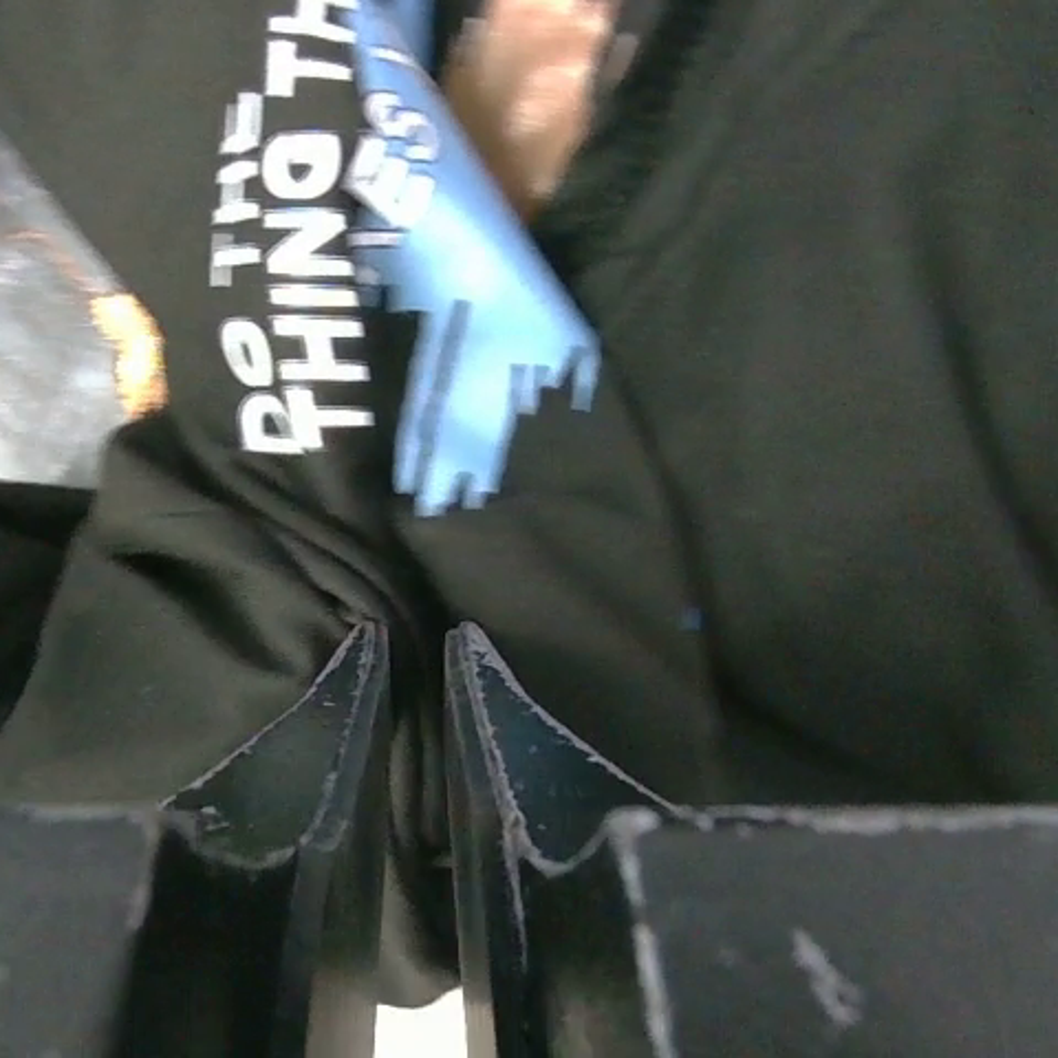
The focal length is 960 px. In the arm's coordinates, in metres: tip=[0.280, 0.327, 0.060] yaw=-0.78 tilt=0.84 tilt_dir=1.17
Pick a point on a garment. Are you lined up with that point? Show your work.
Garment: at (955, 236)
Where the gripper would land, going straight down: (428, 632)
Offset right in the image ≈ 0.075 m
Offset up in the image ≈ 0.063 m
Image right, in the arm's axes = (cos(yaw), sin(yaw)) = (cos(-0.78), sin(-0.78)) = (0.711, -0.703)
Image up, in the arm's axes = (-sin(yaw), cos(yaw)) = (0.703, 0.711)
Move = offset right × image right + offset up × image up = 0.075 × (0.711, -0.703) + 0.063 × (0.703, 0.711) = (0.098, -0.008) m
New position = tip + move = (0.280, 0.327) + (0.098, -0.008) = (0.378, 0.319) m
Distance to move = √(0.098² + (-0.008)²) = 0.098 m
Lined up (within 0.02 m)? 0.098 ≥ 0.02, so no
